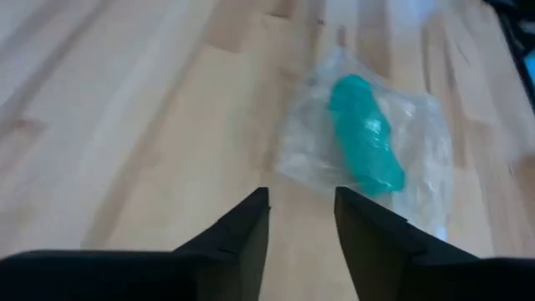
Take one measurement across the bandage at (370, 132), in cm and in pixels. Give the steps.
Real span ~ 4.4 cm
Edge pixels: (338, 143), (389, 127)
Span in pixels = sqrt((389 - 338)**2 + (143 - 127)**2) = 53 px
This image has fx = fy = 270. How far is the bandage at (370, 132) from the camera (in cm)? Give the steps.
Depth = focal length * real span / span in pixels = 270 * 4.4 / 53 = 22.4 cm
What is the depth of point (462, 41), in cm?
39.4
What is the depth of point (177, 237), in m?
0.202
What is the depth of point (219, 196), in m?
0.223
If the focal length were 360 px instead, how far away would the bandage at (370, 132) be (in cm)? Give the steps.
Depth = focal length * real span / span in pixels = 360 * 4.4 / 53 = 29.9 cm
